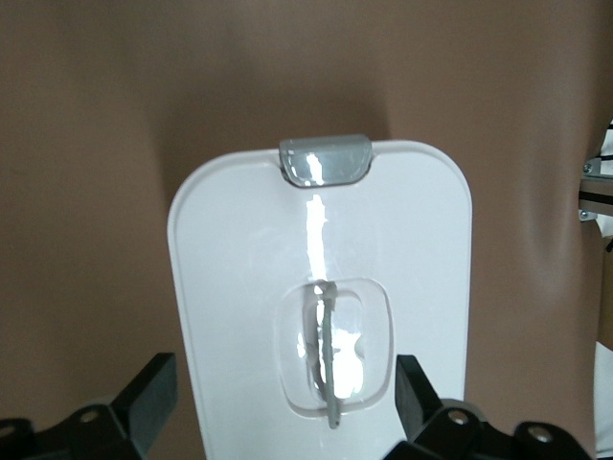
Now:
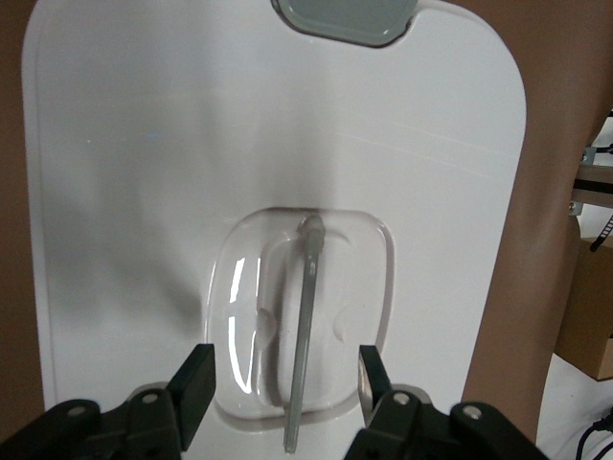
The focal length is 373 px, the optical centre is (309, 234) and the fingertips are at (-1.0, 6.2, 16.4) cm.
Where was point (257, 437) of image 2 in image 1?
[316, 420]
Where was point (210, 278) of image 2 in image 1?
[274, 329]
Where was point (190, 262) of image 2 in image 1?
[261, 322]
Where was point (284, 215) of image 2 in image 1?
[313, 287]
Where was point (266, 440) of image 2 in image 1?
[322, 422]
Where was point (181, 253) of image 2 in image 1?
[255, 317]
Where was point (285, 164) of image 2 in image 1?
[309, 259]
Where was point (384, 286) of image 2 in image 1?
[387, 319]
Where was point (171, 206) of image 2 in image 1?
[247, 293]
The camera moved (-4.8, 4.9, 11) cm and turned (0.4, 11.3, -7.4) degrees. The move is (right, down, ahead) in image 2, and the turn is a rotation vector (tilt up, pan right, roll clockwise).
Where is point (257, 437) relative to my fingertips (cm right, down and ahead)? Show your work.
In image 1: (316, 420)
Lens distortion: small
With the camera's turn undone = (316, 420) rotated by (-0.4, -11.3, 7.4) degrees = (217, 422)
Shift in x = 217 - 257 = -40 px
Pixels from centre = 217 - 309 = -92 px
Depth = (focal length * move right - pixels from centre * move ahead) / shift = (373 * (-4.8) - (-92) * 11) / (-40) = (-1790.4 - (-1012)) / (-40) = -778.4 / (-40) = 19.5 cm
Right of the camera = (x - centre x) * depth / focal length = (257 - 309) * 19.5 / 373 = -2.7 cm
Down from the camera = (y - centre y) * depth / focal length = (437 - 234) * 19.5 / 373 = 10.6 cm
From the fingertips = (right, down, depth) - fingertips = (-2.7, 10.6, 19.5) - (-1.0, 6.2, 16.4) = (-1.7, 4.4, 3.1) cm
Is that point where the fingertips would close? no
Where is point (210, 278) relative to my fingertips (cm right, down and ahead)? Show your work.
In image 1: (274, 329)
Lens distortion: small
With the camera's turn undone = (274, 329) rotated by (-0.4, -11.3, 7.4) degrees = (185, 325)
Shift in y = 325 - 278 = 47 px
Pixels from centre = 325 - 234 = 91 px
Depth = (focal length * move down - pixels from centre * move ahead) / shift = (373 * 4.9 - 91 * 11) / 47 = (1827.7 - 1001) / 47 = 826.7 / 47 = 17.6 cm
Right of the camera = (x - centre x) * depth / focal length = (210 - 309) * 17.6 / 373 = -4.7 cm
Down from the camera = (y - centre y) * depth / focal length = (278 - 234) * 17.6 / 373 = 2.1 cm
From the fingertips = (right, down, depth) - fingertips = (-4.7, 2.1, 17.6) - (-1.0, 6.2, 16.4) = (-3.7, -4.1, 1.2) cm
Is that point where the fingertips would close? no
